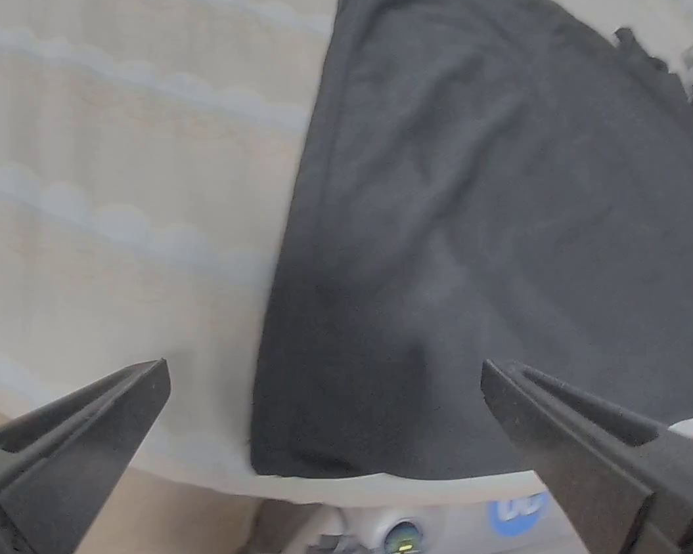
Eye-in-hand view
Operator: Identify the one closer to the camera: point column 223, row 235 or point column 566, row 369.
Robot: Point column 223, row 235
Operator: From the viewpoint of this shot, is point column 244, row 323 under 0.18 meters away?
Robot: Yes
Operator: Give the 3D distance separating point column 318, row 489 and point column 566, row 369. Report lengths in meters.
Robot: Roughly 0.145 meters
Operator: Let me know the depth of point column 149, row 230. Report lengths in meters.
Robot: Roughly 0.128 meters
